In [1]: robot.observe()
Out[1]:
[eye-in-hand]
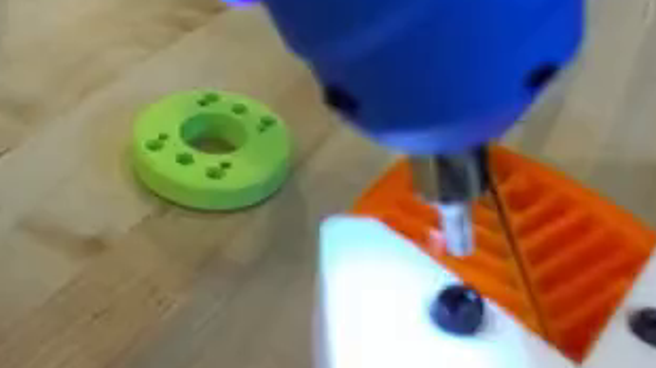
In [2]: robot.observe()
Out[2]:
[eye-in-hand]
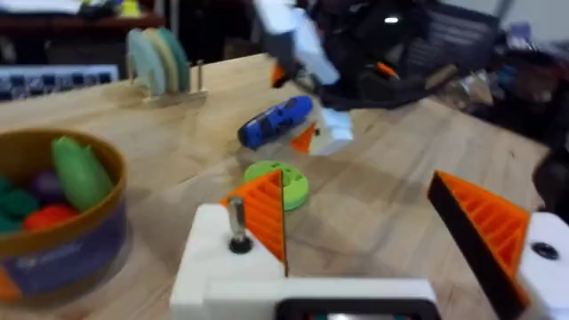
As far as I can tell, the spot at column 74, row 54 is 134 centimetres from the camera.
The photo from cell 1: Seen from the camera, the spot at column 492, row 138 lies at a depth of 10 centimetres.
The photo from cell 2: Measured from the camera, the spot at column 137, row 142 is 48 centimetres away.
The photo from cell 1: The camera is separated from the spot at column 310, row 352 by 35 centimetres.
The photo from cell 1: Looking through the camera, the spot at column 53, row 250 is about 37 centimetres away.
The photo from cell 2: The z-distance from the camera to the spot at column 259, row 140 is 52 centimetres.
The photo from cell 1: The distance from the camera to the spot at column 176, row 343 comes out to 34 centimetres.
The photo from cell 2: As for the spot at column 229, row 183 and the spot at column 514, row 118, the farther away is the spot at column 514, row 118.
